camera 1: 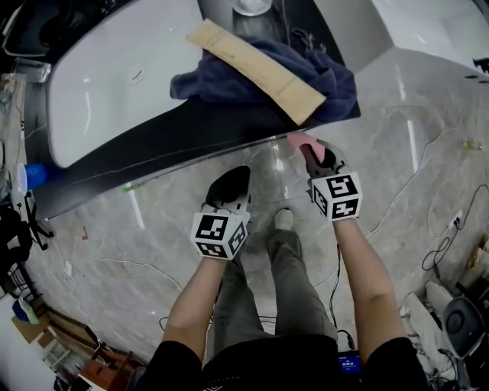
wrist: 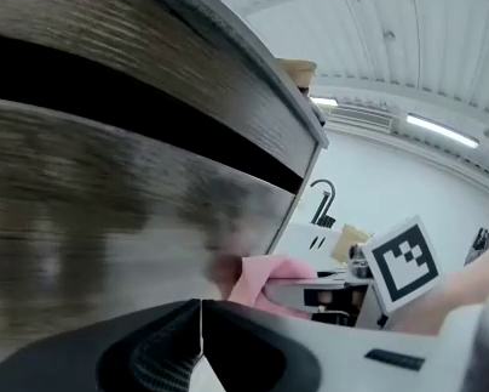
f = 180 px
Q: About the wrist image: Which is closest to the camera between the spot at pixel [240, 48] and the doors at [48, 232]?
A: the doors at [48, 232]
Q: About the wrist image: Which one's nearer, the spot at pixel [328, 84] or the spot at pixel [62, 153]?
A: the spot at pixel [62, 153]
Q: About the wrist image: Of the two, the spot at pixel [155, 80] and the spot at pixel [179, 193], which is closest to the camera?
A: the spot at pixel [155, 80]
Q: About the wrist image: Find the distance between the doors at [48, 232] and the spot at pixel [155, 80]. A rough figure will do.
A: 4 inches
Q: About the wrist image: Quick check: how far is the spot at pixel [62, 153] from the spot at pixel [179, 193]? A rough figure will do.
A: 3 inches
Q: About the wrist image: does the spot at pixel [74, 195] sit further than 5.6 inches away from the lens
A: no
